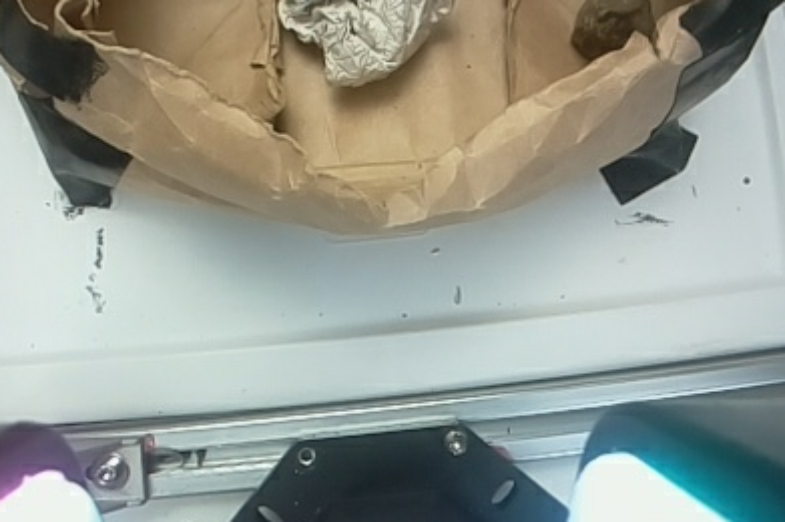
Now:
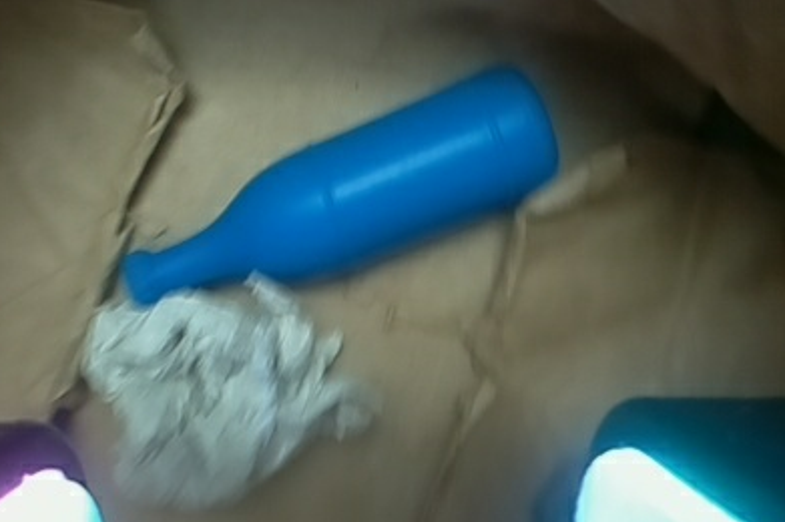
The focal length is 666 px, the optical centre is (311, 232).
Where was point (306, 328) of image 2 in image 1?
out of view
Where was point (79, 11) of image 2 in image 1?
out of view
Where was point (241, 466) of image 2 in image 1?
[396, 35]
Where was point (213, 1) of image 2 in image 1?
out of view
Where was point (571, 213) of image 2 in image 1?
out of view
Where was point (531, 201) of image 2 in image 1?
out of view
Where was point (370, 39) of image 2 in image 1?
out of view
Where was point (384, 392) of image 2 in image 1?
[458, 12]
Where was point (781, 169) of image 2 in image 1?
out of view
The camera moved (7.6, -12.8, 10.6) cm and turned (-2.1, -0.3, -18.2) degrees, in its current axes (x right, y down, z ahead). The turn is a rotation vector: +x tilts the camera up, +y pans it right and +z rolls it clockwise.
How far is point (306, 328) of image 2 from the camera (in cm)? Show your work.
In image 1: out of view, so can't triangulate
Estimated depth ≈ 16.2 cm
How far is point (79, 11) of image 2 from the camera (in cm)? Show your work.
In image 1: out of view, so can't triangulate
Estimated depth ≈ 18.2 cm
